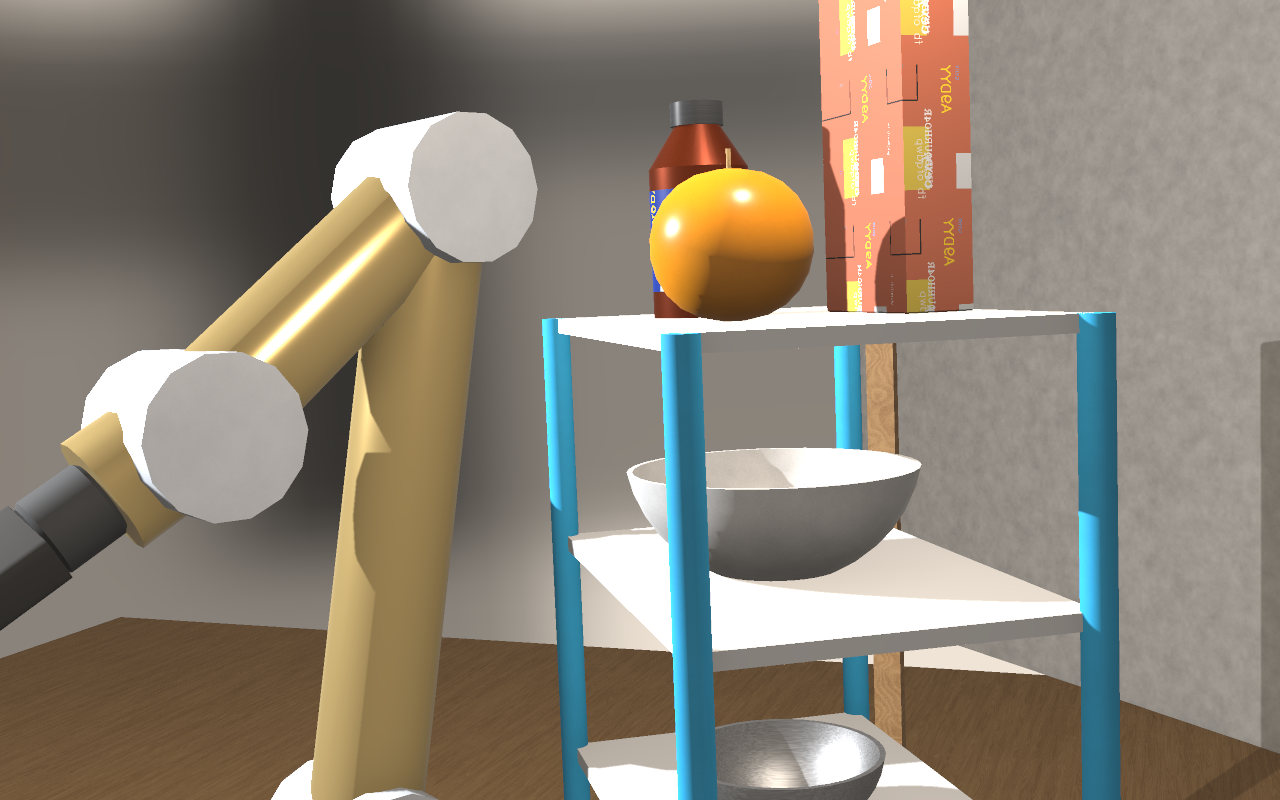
Prompt: Roughly how far is the bowl near <789, 516> from the surface at <1099, 748> in the actual scene in cm? Leave out the unit.
Response: 17.5

Prompt: Roughly how far is the surface at <860, 35> from the surface at <407, 249> in the actual scene in cm? Leave out the unit.
Response: 38.7

Prompt: Roughly how far is the surface at <470, 358> from the surface at <1203, 1> in the actual scene in cm? Leave out the unit.
Response: 382.2

Prompt: Roughly how far is the surface at <682, 254> from the surface at <960, 97> in the actual scene in cm? Leave out the unit.
Response: 16.7

